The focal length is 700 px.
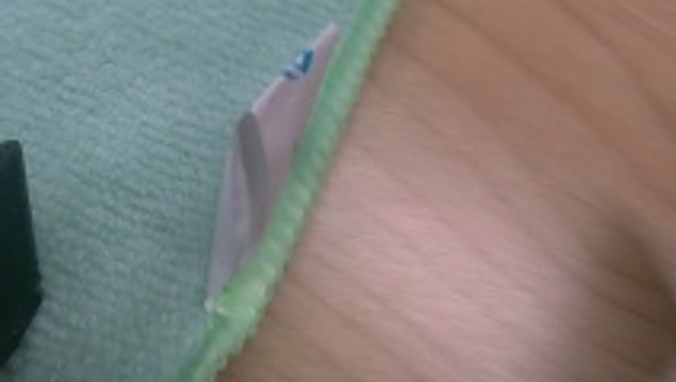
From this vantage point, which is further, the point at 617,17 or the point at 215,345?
the point at 617,17

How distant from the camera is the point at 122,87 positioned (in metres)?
0.107

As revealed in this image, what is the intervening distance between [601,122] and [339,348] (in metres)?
0.055

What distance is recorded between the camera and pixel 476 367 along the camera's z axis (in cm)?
10.0

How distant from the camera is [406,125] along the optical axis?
4.30 inches

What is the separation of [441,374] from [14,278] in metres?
0.057

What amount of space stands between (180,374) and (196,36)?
5.2 centimetres

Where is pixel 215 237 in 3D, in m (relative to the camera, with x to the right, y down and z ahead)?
(-0.018, 0.007, 0.101)

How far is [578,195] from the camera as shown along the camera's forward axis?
10.9cm

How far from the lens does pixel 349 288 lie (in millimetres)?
101

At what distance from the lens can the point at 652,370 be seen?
0.102 metres

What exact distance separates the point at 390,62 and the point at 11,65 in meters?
0.057

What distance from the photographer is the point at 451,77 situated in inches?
4.42

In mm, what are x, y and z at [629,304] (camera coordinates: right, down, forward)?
(42, 16, 105)

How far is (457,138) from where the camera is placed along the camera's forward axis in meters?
0.110

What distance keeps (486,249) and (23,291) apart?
6.4 cm

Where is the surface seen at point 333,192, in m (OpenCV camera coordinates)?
(-0.001, 0.000, 0.105)

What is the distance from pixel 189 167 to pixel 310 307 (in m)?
0.027

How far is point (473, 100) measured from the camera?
11.2 centimetres
